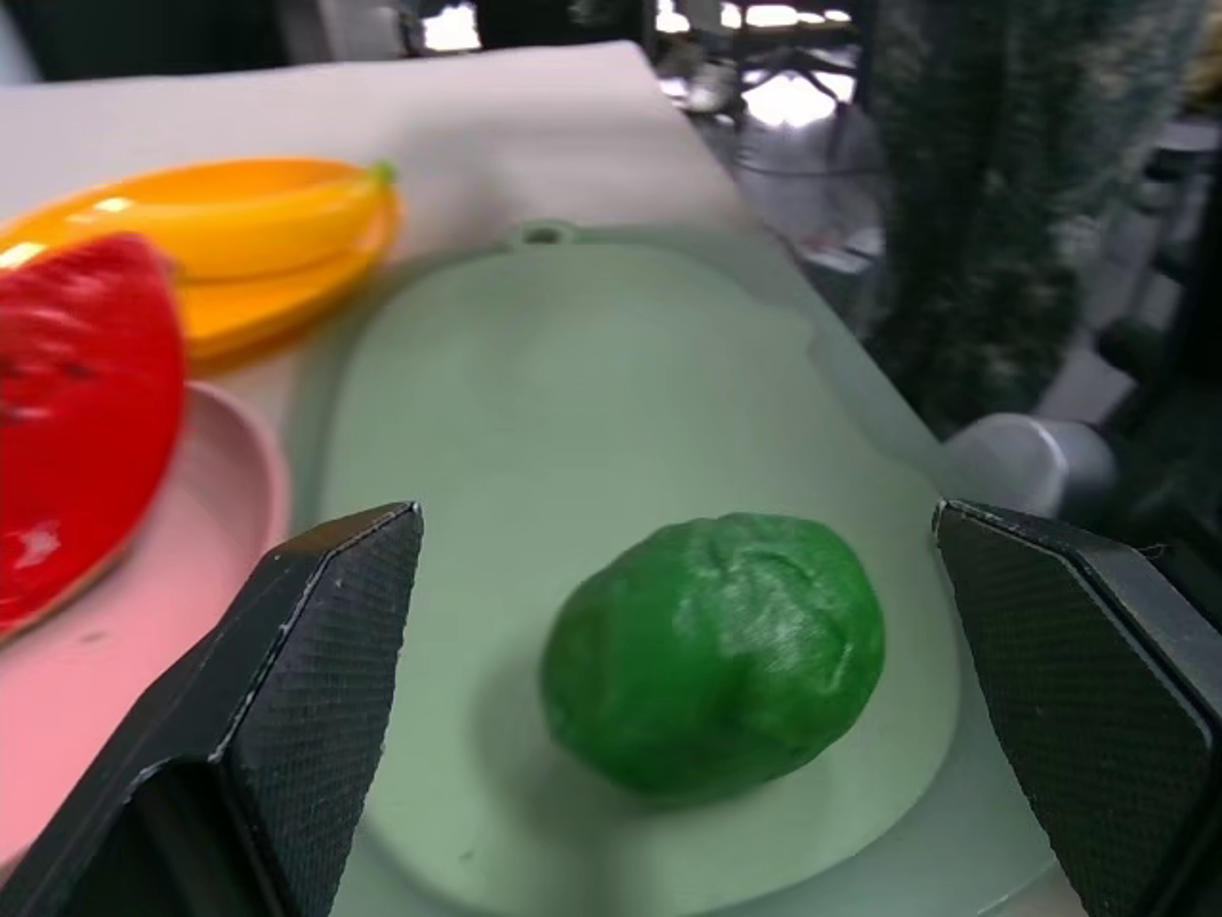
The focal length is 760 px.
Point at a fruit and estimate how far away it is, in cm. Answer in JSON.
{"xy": [716, 650], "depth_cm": 12.8}
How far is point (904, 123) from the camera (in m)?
0.843
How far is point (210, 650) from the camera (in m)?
0.064
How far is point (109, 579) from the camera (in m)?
0.207
